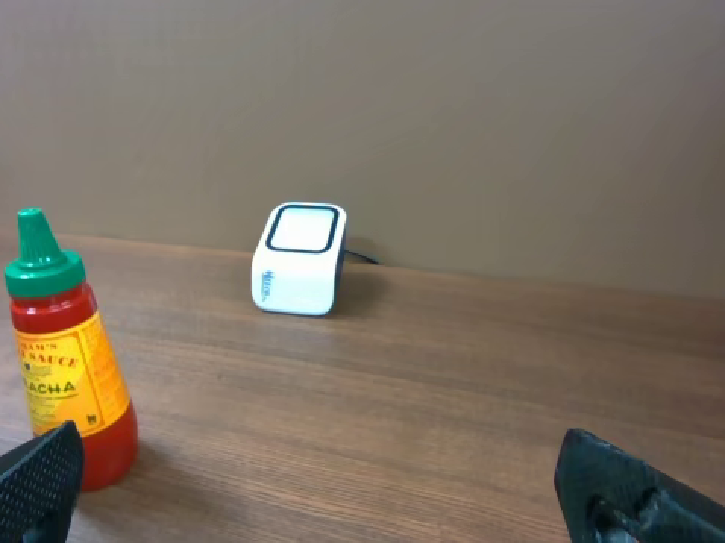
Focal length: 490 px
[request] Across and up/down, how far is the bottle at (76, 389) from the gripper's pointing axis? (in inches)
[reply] 5.6 in left, then 4.3 in down
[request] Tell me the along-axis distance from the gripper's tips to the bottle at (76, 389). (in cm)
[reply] ~15.7 cm
